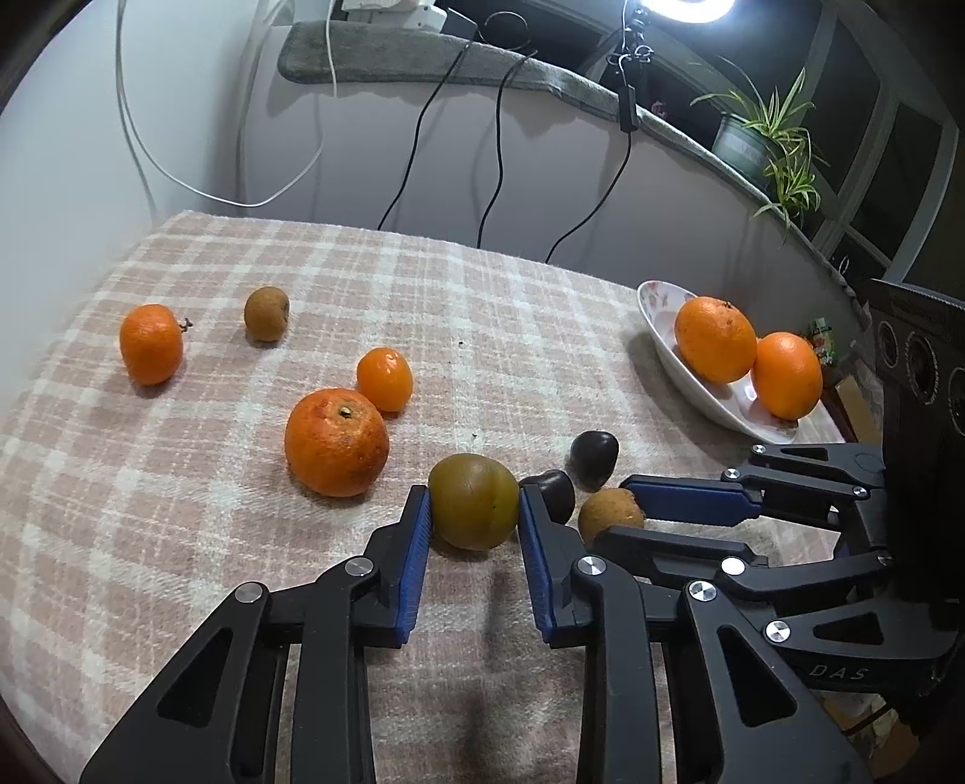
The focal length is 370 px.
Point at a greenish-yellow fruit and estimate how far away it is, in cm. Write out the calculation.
Location: (474, 494)
Endpoints: (430, 502), (518, 502)
Apparent span = 518 - 430 = 88 px
True span ~ 2.8 cm
Distance from the camera = focal length * true span / apparent span = 370 * 2.8 / 88 = 11.8 cm
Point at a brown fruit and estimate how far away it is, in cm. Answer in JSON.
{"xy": [266, 309], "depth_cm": 15.1}
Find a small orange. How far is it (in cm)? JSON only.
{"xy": [336, 439], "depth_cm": 11.0}
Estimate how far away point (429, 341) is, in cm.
19.5
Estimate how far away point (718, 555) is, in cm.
8.9
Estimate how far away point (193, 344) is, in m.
0.147
